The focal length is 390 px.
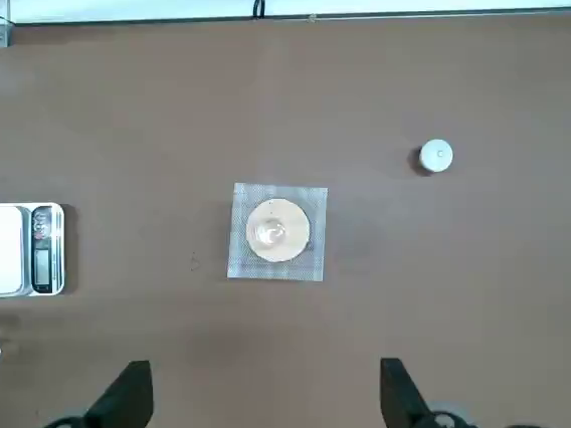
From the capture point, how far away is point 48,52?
66.0 cm

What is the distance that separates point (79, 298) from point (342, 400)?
0.461 m

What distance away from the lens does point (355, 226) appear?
2.110ft

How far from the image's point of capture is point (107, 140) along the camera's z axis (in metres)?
0.651

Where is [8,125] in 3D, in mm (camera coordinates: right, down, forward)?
(-460, -148, 652)

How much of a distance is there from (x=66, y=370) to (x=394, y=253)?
1.871 feet

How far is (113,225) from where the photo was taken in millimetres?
643

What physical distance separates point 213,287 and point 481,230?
0.454 metres

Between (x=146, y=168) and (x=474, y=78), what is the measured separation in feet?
1.876

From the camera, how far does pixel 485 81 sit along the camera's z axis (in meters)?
0.657

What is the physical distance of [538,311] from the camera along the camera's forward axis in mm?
633

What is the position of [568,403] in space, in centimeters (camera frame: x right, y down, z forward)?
(46.8, 31.3, 62.3)

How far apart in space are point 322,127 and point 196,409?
50.9cm

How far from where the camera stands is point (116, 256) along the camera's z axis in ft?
2.098

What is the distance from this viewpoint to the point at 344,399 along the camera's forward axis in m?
0.626

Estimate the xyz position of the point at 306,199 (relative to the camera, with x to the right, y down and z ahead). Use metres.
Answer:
(0.028, -0.019, 0.521)

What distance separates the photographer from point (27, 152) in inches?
25.58

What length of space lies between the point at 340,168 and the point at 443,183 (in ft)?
0.575
